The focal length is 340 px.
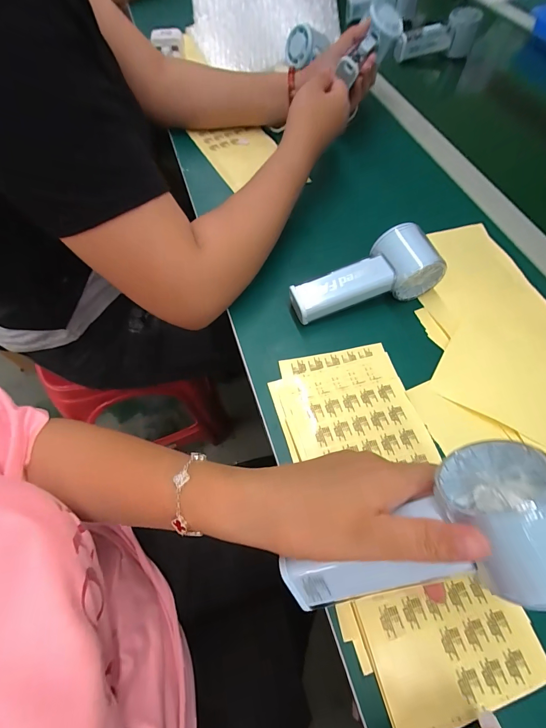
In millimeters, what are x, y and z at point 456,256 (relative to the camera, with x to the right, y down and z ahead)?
(208, -122, 381)

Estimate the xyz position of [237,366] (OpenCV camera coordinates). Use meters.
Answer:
(-0.062, 0.002, 0.594)

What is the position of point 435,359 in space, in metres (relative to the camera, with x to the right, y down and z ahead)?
(0.157, -0.005, 0.328)

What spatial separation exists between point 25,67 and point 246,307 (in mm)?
259

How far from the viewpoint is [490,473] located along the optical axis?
6.81 inches

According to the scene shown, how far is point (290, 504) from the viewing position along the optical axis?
0.183m

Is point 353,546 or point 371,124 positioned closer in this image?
point 353,546

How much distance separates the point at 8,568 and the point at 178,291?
0.215 meters

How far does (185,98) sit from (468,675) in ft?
2.714

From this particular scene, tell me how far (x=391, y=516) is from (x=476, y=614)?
135 mm

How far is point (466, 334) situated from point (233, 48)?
2.029 feet

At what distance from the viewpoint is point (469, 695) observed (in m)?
0.216

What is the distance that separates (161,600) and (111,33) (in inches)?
29.78

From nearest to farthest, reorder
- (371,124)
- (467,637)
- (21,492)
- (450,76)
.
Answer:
(21,492), (467,637), (371,124), (450,76)

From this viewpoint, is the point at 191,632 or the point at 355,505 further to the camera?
the point at 191,632

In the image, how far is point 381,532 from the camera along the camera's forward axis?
0.549 feet

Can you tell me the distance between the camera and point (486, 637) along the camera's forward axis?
0.228m

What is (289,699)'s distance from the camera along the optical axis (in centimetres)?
36.5

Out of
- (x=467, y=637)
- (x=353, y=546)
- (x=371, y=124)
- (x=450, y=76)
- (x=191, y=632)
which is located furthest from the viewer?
(x=450, y=76)

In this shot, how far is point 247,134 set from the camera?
520 mm

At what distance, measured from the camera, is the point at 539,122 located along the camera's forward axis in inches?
25.37

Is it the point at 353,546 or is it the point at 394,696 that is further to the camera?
the point at 394,696

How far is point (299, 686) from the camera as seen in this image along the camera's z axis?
1.230ft
